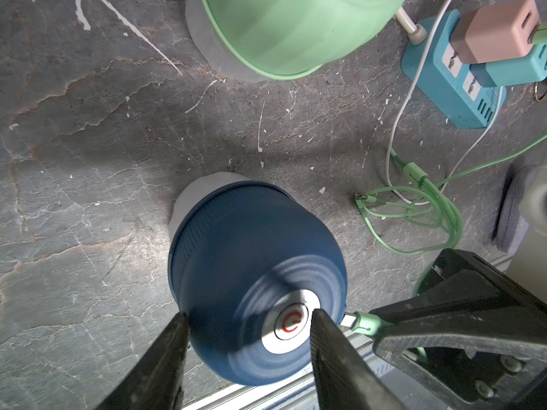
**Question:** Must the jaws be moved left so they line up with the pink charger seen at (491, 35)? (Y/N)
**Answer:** N

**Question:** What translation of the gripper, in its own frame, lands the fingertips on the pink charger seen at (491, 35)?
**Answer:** right: 20.5 cm / up: 11.4 cm / forward: 16.9 cm

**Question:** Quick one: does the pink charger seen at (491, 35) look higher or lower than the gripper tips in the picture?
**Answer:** higher

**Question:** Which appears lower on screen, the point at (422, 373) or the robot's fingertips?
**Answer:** the point at (422, 373)

